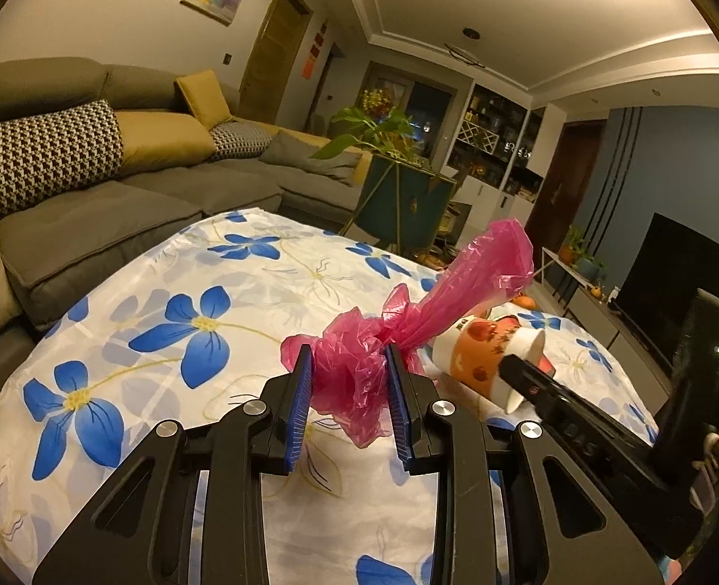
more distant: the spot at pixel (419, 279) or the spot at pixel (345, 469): The spot at pixel (419, 279).
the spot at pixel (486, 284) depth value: 9.8 centimetres.
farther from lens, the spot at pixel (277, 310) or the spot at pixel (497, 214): The spot at pixel (497, 214).
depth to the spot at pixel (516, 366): 16.2 centimetres.
